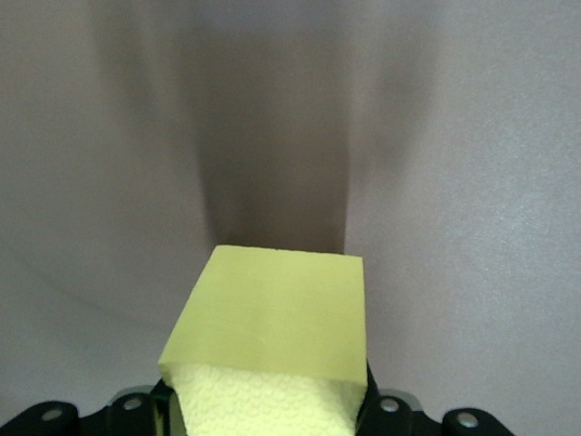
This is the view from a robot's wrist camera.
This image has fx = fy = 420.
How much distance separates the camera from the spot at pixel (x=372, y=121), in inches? Around 7.0 inches.
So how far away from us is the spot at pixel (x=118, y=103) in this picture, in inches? Around 8.2 inches.
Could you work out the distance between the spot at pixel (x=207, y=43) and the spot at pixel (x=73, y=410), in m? Around 0.148 meters.
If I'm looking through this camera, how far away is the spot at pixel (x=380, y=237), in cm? Around 20.1 centimeters.
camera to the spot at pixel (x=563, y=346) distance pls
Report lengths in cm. Around 19.9 centimeters.
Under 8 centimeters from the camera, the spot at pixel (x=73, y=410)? No.
